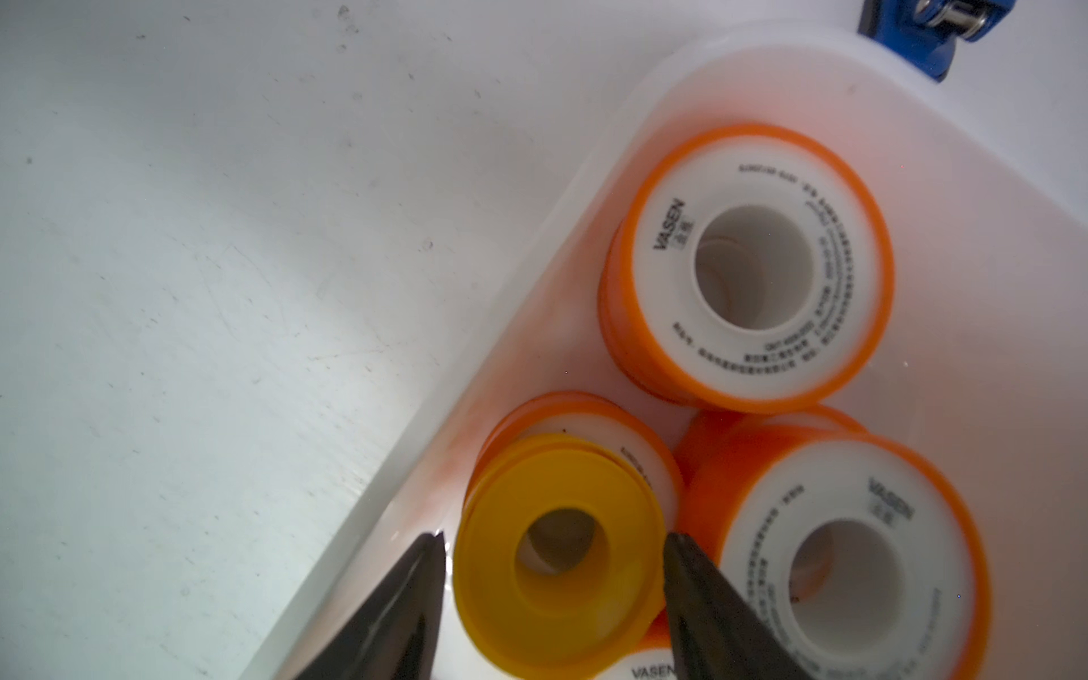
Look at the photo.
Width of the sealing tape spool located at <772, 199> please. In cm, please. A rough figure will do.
Approximately 7 centimeters.

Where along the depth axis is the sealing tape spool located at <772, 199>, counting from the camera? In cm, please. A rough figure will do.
Approximately 10 centimeters.

